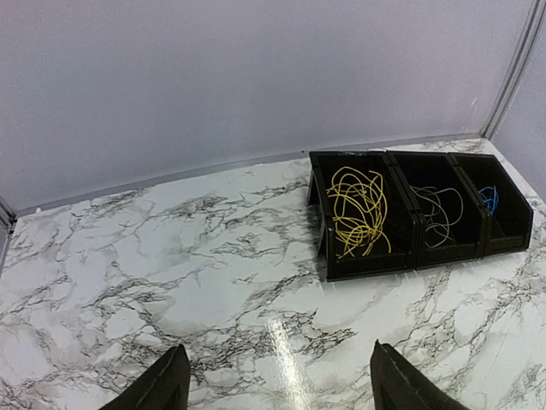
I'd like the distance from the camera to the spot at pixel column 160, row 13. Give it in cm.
31.4
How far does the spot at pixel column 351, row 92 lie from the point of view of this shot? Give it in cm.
48.8
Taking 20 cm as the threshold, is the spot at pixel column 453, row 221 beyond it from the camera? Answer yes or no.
Yes
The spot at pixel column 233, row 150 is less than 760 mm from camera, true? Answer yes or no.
Yes
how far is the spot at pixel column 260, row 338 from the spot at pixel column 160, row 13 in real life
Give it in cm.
43.4
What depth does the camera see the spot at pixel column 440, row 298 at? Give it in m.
0.341
